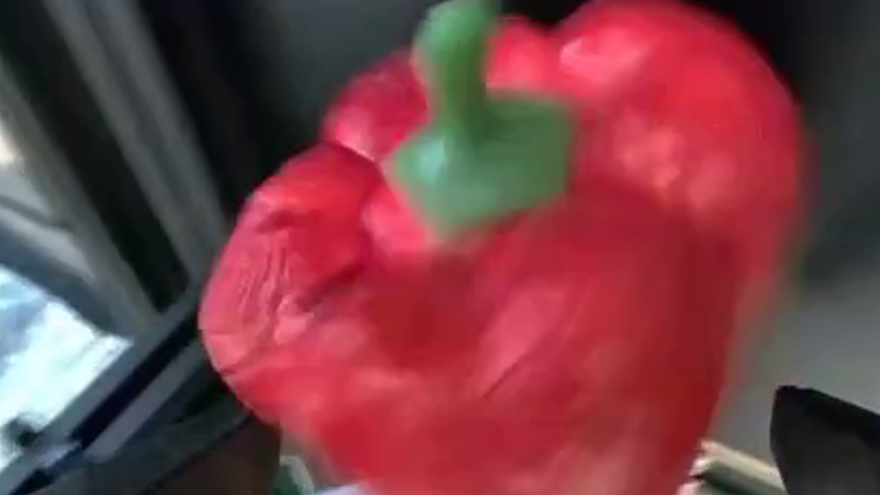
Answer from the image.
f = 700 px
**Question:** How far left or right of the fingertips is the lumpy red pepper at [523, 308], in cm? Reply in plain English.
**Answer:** My estimate is 0.4 cm to the left.

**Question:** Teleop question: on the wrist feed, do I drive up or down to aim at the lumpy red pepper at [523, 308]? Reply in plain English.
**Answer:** Up, in the camera frame.

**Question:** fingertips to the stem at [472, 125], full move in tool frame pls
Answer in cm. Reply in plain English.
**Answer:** I'd say 0.9 cm to the left, 4.7 cm up and 2.2 cm back.

